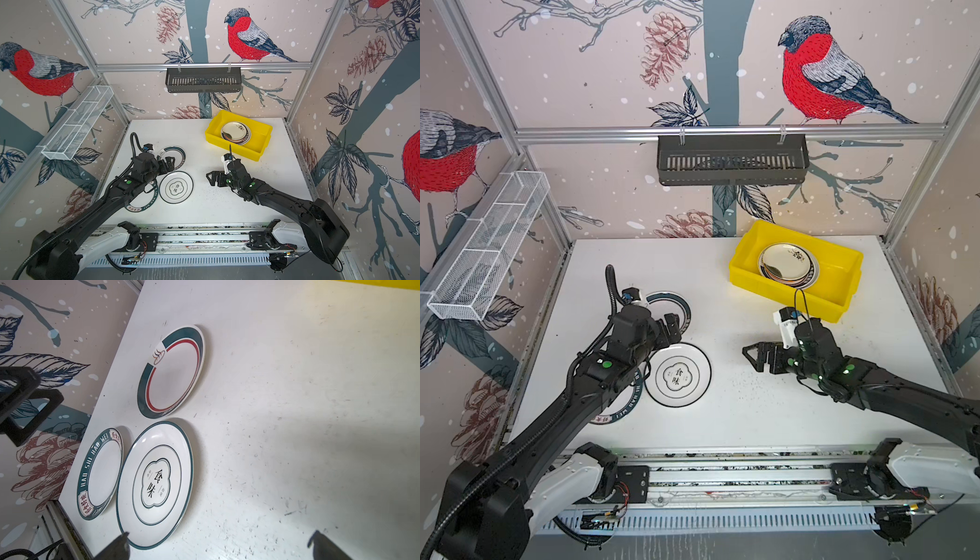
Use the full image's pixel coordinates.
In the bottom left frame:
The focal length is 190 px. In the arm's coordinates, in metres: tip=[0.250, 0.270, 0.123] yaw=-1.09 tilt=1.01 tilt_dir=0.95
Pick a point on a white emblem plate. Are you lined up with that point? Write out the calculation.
White emblem plate: at (155, 484)
Going straight down, the gripper lands at: (286, 532)
Gap right in the image ~ -0.197 m
Gap up in the image ~ 0.061 m
Image right, in the arm's axes = (cos(yaw), sin(yaw)) = (cos(-1.09), sin(-1.09)) = (0.462, -0.887)
Image up, in the arm's axes = (-sin(yaw), cos(yaw)) = (0.887, 0.462)
Move = gap right * image right + gap up * image up = -0.197 * (0.462, -0.887) + 0.061 * (0.887, 0.462) = (-0.037, 0.203) m
New position = tip + move = (0.250, 0.270) + (-0.037, 0.203) = (0.213, 0.473) m
Length of the move = sqrt((-0.037)**2 + 0.203**2) = 0.206 m
Lined up (within 0.02 m)? 0.206 >= 0.02, so no
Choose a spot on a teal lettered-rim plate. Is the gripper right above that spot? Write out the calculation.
Teal lettered-rim plate: at (99, 472)
Going straight down, the gripper lands at: (286, 532)
Gap right in the image ~ -0.400 m
Gap up in the image ~ 0.104 m
Image right, in the arm's axes = (cos(yaw), sin(yaw)) = (cos(-1.09), sin(-1.09)) = (0.462, -0.887)
Image up, in the arm's axes = (-sin(yaw), cos(yaw)) = (0.887, 0.462)
Move = gap right * image right + gap up * image up = -0.400 * (0.462, -0.887) + 0.104 * (0.887, 0.462) = (-0.093, 0.403) m
New position = tip + move = (0.250, 0.270) + (-0.093, 0.403) = (0.157, 0.673) m
Length of the move = sqrt((-0.093)**2 + 0.403**2) = 0.414 m
Lined up (within 0.02 m)? 0.414 >= 0.02, so no
